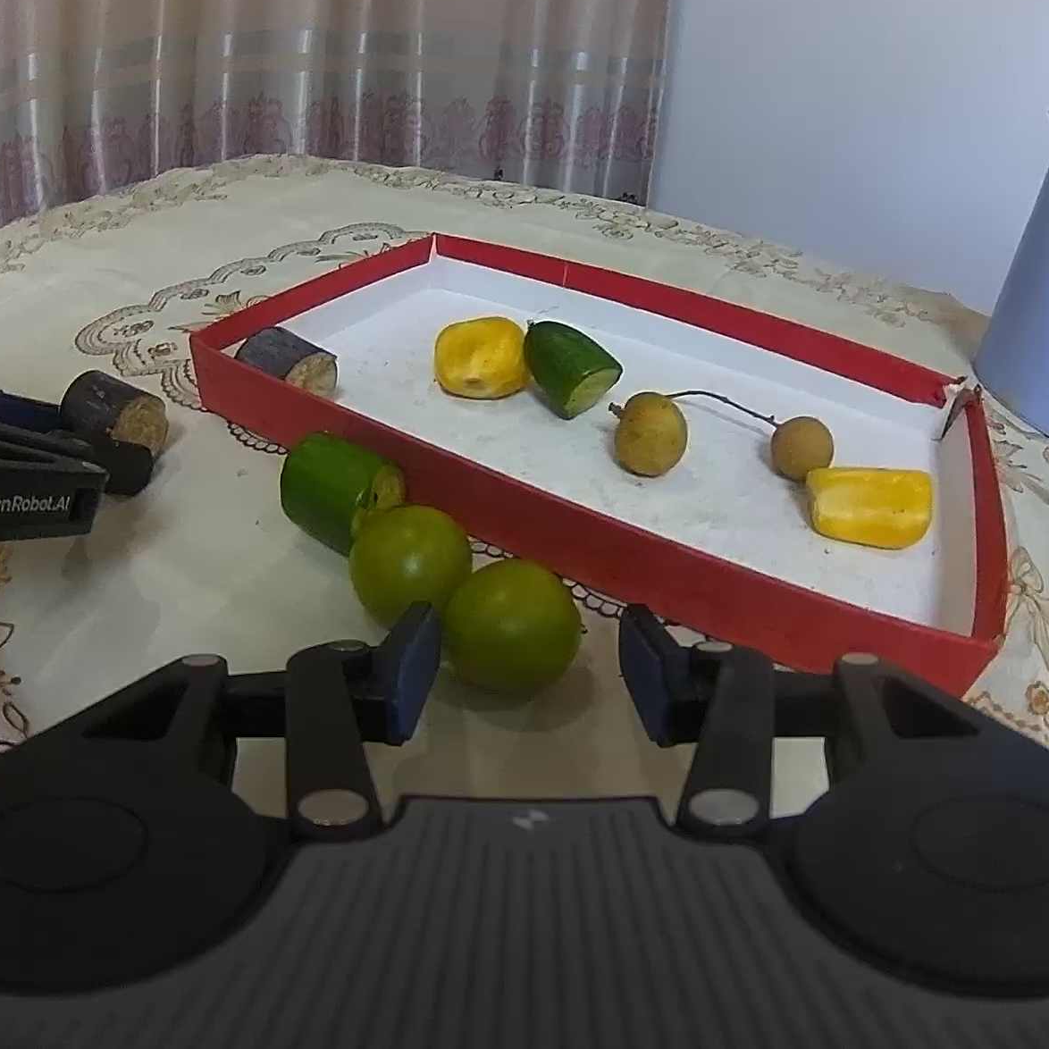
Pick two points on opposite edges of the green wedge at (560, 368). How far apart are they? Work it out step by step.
True span ≈ 3.0 cm
Endpoints: (541, 392), (587, 336)
Apparent span = √((587 − 541)² + (392 − 336)²) = 72 px
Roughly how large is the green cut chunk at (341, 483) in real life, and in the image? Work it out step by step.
True span ≈ 3.3 cm
Endpoints: (308, 533), (366, 447)
Apparent span = √((366 − 308)² + (533 − 447)²) = 104 px
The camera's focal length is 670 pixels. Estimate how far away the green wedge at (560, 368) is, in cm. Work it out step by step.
Distance from the camera = focal length × true span ÷ apparent span = 670 × 3.0 ÷ 72 = 27.9 cm
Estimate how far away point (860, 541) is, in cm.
22.7
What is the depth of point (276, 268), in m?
0.424
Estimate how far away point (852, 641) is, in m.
0.163
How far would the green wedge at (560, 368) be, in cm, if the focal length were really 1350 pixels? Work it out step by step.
Distance from the camera = focal length × true span ÷ apparent span = 1350 × 3.0 ÷ 72 = 56.2 cm
